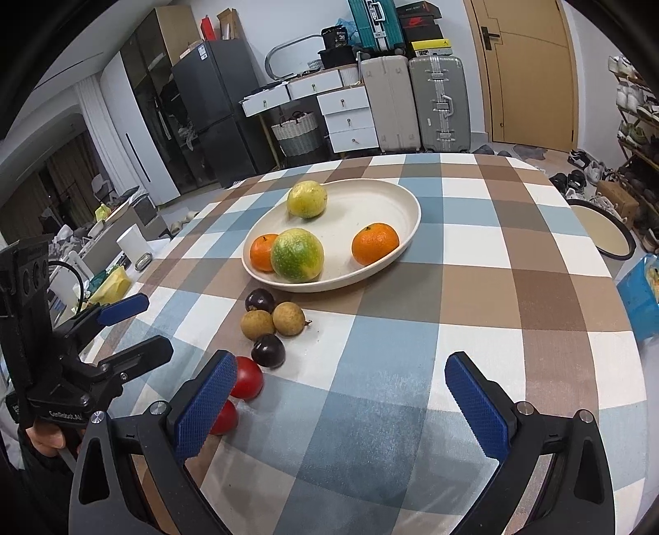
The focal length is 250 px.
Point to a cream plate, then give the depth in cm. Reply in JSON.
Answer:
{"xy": [371, 198], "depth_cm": 33.5}

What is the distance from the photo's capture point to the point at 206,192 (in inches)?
100.54

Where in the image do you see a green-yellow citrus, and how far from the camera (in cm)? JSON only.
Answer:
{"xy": [297, 255], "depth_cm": 22.0}

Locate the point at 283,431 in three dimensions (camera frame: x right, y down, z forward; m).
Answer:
(-0.040, 0.104, 0.154)

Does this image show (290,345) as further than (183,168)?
No

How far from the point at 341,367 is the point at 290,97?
2104 millimetres

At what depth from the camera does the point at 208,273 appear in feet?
1.06

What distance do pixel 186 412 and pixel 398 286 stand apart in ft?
0.64

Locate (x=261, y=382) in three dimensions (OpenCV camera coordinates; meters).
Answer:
(-0.061, 0.074, 0.175)

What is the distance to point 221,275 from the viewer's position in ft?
1.02

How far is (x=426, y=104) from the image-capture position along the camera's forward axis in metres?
1.35

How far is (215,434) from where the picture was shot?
0.16 metres

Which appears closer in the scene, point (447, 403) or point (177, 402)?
point (177, 402)

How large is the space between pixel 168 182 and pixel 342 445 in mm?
3705

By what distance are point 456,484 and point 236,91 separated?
2.58 m

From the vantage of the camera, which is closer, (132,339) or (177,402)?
(177,402)

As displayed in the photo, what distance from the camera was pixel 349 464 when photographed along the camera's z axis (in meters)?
0.13

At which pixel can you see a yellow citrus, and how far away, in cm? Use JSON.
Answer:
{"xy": [307, 198], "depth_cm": 31.0}

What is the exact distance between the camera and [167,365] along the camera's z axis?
0.723ft

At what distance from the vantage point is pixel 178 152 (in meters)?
2.24

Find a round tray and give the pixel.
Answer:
[601, 231]
